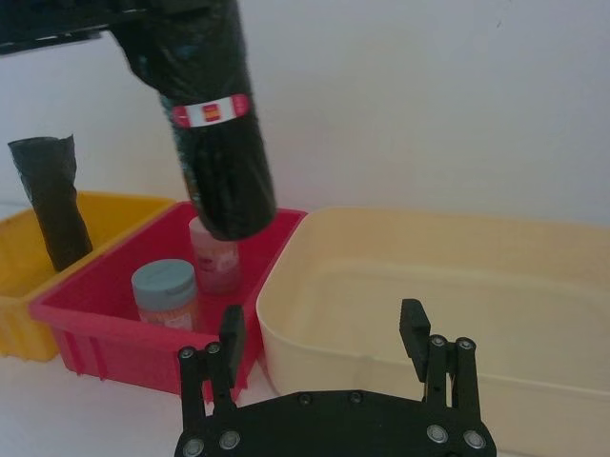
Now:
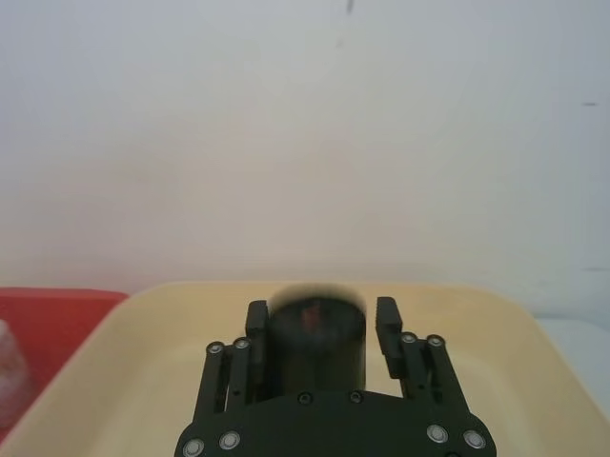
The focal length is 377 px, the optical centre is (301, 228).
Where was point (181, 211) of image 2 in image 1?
[320, 148]
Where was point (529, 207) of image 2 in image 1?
out of view
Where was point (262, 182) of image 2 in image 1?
[393, 122]
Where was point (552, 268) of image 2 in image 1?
out of view
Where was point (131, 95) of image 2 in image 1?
[293, 51]
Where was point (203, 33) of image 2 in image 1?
out of view
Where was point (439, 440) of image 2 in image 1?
on the gripper
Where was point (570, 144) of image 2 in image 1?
out of view
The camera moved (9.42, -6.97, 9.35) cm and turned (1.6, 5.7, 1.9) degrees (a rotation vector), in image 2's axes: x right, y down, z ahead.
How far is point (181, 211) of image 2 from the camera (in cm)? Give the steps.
Same point in image 1: (320, 148)
Lens distortion: small
With the camera's turn undone = (320, 148) rotated by (-1.6, -5.7, -1.9) degrees = (280, 159)
Shift in x = 280 − 181 = 99 px
Pixels from centre = 280 − 301 = -21 px
Depth = (focal length × move right − pixels from centre × move ahead) ÷ shift = (377 × 9.42 − (-21) × 9.35) ÷ 99 = (3551.34 − (-196.35)) ÷ 99 = 3747.69 ÷ 99 = 37.9 cm
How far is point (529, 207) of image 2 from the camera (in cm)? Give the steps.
Same point in image 1: out of view, so can't triangulate
Estimated depth ≈ 30.8 cm
